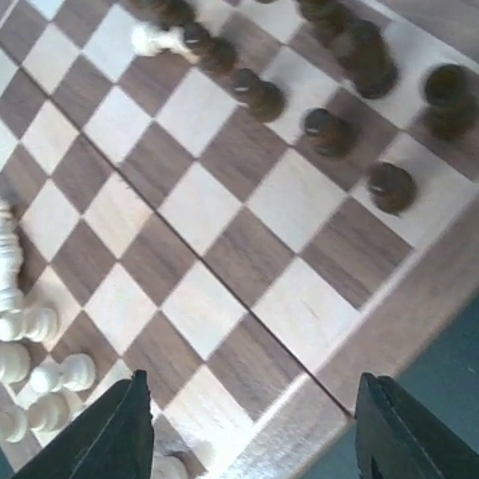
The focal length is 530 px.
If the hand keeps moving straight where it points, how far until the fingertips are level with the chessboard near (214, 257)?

roughly 11.4 centimeters

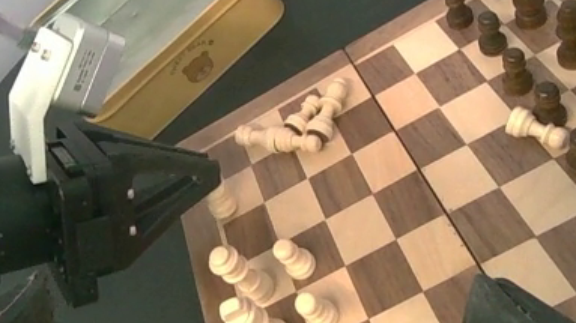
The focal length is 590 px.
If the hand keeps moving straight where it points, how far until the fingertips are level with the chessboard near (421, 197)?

roughly 18.8 centimeters

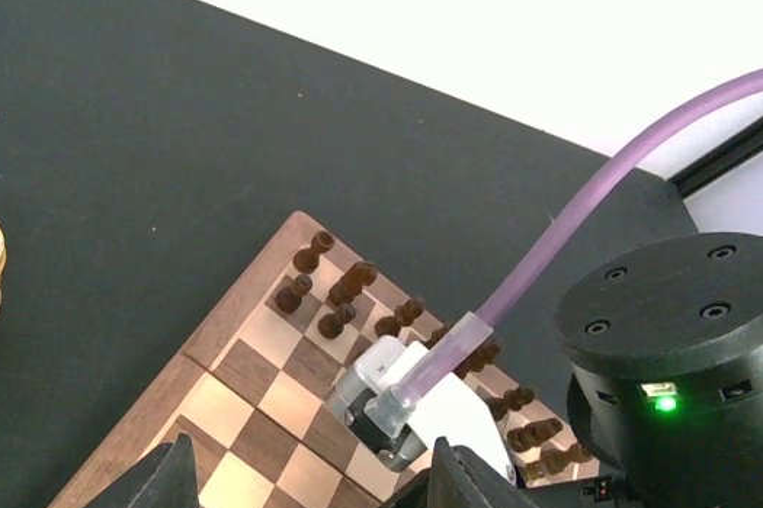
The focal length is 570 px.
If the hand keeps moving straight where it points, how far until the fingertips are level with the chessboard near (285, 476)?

roughly 15.2 centimeters

